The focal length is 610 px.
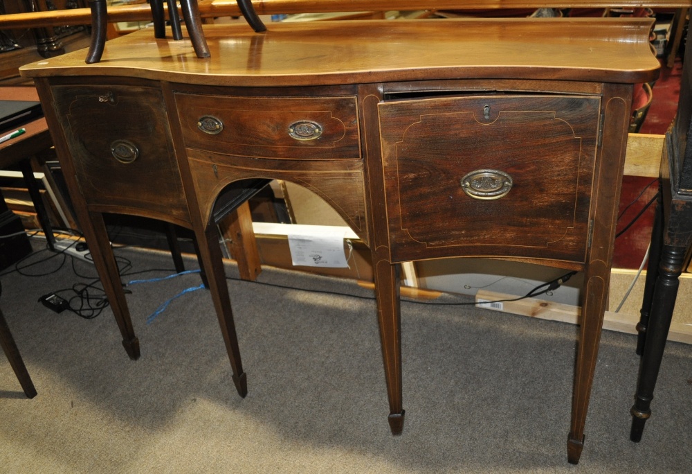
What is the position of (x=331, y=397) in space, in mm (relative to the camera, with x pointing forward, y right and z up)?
(1482, -34, -388)

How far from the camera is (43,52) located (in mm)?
2312

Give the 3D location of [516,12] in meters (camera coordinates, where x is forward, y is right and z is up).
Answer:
(2.60, 0.73, 0.95)

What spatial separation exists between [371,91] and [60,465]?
1094 millimetres

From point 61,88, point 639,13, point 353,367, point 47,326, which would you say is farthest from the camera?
point 639,13

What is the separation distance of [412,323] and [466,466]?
19.6 inches

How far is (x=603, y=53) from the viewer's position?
0.92 m

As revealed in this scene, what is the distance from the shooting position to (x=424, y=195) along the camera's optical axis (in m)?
1.02

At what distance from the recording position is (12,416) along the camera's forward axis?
1.53 meters

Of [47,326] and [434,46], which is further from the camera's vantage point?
[47,326]

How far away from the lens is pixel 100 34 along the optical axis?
1.24 metres

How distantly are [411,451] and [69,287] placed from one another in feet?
4.32

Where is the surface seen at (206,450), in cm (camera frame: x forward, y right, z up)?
(137, -31, -48)

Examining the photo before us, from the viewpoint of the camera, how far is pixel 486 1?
4.47ft

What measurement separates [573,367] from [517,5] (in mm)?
860

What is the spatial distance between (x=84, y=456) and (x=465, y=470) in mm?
854

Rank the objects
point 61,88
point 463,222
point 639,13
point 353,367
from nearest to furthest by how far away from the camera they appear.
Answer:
point 463,222 → point 61,88 → point 353,367 → point 639,13

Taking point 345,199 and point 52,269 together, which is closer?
point 345,199

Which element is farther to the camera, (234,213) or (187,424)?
(234,213)

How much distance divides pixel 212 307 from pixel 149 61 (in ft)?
2.94

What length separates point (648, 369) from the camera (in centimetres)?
118

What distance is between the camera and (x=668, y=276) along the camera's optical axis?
106cm

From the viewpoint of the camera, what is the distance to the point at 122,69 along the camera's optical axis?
3.69 feet
